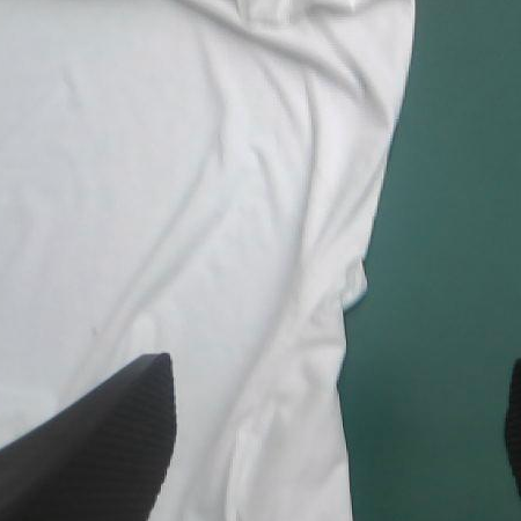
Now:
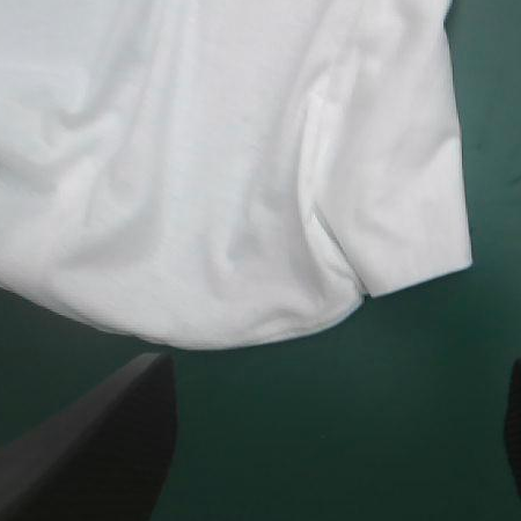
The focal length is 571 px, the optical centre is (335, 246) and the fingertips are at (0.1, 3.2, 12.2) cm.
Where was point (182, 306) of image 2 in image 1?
out of view
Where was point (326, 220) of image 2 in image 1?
out of view
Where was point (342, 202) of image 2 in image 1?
[259, 516]
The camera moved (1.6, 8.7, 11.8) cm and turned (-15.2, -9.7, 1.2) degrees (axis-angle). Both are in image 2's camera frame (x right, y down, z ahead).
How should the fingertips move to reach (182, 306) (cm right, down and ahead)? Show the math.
Match in image 1: out of view, so can't triangulate
Estimated depth ~ 28.7 cm
Right of the camera = (x - centre x) * depth / focal length = (182 - 335) * 28.7 / 571 = -7.7 cm
Down from the camera = (y - centre y) * depth / focal length = (306 - 246) * 28.7 / 571 = 3.0 cm
From the fingertips = (right, down, depth) - fingertips = (-7.7, 3.0, 28.7) - (0.1, 3.2, 12.2) = (-7.8, -0.2, 16.5) cm
Between the fingers? no
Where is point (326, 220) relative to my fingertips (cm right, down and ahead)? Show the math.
Match in image 1: out of view, so can't triangulate
Estimated depth ~ 26.7 cm
Right of the camera = (x - centre x) * depth / focal length = (326 - 335) * 26.7 / 571 = -0.4 cm
Down from the camera = (y - centre y) * depth / focal length = (220 - 246) * 26.7 / 571 = -1.2 cm
From the fingertips = (right, down, depth) - fingertips = (-0.4, -1.2, 26.7) - (0.1, 3.2, 12.2) = (-0.5, -4.4, 14.5) cm
Between the fingers? no
